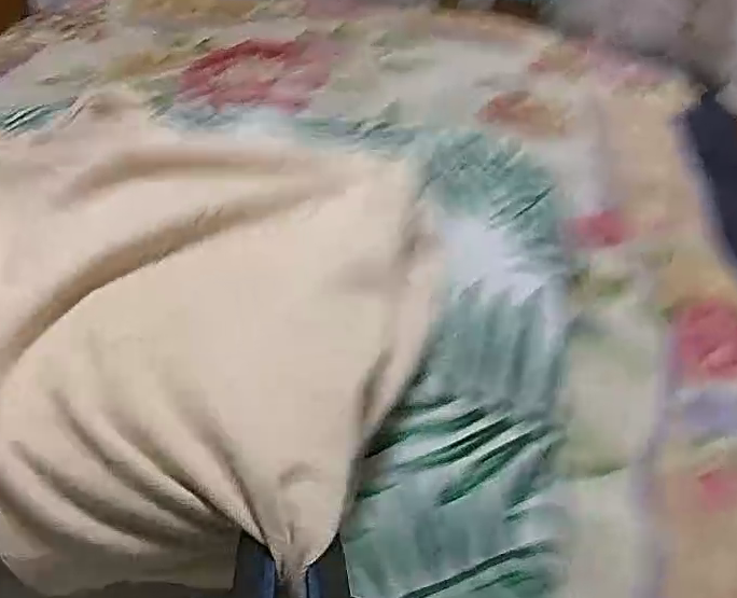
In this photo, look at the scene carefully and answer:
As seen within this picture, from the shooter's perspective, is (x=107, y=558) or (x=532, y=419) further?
(x=532, y=419)

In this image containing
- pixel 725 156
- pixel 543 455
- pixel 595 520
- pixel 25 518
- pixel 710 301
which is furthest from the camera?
pixel 725 156

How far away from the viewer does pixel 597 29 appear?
183.9 centimetres

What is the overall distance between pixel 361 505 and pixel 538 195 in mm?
217

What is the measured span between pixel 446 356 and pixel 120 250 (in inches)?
5.21

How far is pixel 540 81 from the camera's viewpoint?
113.9 centimetres

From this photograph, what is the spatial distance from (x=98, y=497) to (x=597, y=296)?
0.655 meters

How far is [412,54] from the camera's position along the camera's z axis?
1180 mm

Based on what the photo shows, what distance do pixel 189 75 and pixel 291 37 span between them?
24.2cm

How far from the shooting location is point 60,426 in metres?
0.146

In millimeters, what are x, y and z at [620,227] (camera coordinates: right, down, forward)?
(321, -96, 819)

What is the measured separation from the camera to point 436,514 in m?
0.216

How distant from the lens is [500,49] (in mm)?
1235

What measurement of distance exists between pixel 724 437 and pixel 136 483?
605 millimetres

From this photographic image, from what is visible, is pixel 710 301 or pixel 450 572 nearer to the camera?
pixel 450 572

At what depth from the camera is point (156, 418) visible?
14.3cm

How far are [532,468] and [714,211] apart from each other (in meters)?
0.811

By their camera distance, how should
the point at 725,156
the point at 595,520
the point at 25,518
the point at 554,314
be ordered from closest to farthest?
the point at 25,518 < the point at 554,314 < the point at 595,520 < the point at 725,156

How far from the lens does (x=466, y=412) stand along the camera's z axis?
0.806 feet

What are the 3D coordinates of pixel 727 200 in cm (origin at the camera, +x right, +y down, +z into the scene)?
(54.6, -16.1, 91.7)

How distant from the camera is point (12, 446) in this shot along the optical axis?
5.59 inches

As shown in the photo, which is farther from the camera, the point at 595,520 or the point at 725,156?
the point at 725,156

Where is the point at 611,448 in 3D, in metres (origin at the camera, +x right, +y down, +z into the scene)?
(0.218, 0.127, 0.564)
